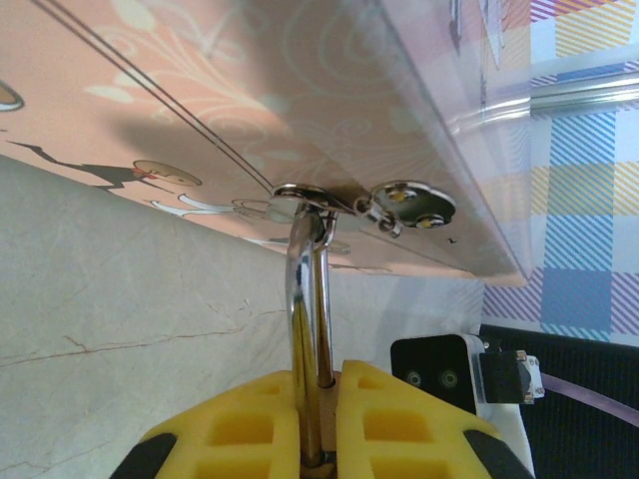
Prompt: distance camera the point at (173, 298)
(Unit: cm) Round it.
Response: ~13 centimetres

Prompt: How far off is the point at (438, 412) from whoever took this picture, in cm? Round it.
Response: ~7 centimetres

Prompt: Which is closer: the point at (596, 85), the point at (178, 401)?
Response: The point at (178, 401)

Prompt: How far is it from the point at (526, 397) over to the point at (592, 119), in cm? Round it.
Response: ~66 centimetres

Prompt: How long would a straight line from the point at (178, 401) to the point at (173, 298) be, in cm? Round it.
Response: ~4 centimetres

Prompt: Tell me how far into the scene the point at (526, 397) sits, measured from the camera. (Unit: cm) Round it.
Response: ~17 centimetres

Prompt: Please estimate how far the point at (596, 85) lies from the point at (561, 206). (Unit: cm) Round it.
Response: ~20 centimetres

